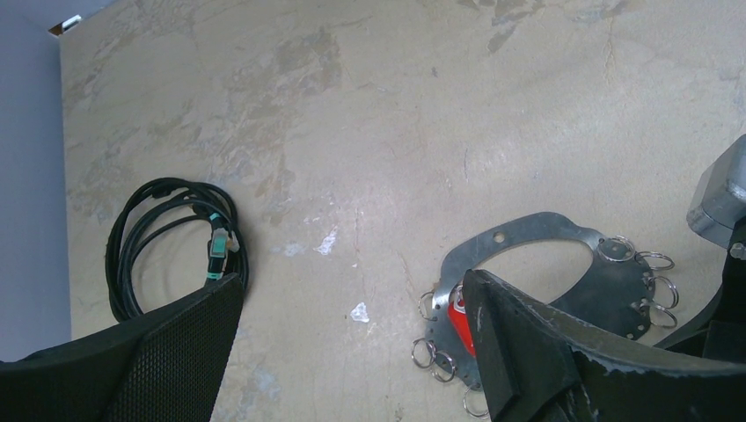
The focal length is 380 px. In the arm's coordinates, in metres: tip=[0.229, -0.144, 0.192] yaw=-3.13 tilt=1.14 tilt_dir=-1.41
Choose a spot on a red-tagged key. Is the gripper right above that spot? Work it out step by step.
Red-tagged key: at (457, 323)
Spot straight below the gripper: (434, 300)
Gap right in the picture ~ 0.018 m
Gap up in the picture ~ -0.018 m
Picture right, in the arm's axes = (cos(yaw), sin(yaw)) = (cos(-3.13), sin(-3.13)) = (-1.000, -0.012)
Picture up, in the arm's axes = (-sin(yaw), cos(yaw)) = (0.012, -1.000)
Move = gap right * picture right + gap up * picture up = 0.018 * (-1.000, -0.012) + (-0.018) * (0.012, -1.000) = (-0.018, 0.018) m
Goal = tip + move = (0.229, -0.144) + (-0.018, 0.018) = (0.211, -0.126) m
Distance to move = sqrt((-0.018)**2 + 0.018**2) = 0.025 m
Lined up (within 0.02 m)? 0.025 >= 0.02, so no
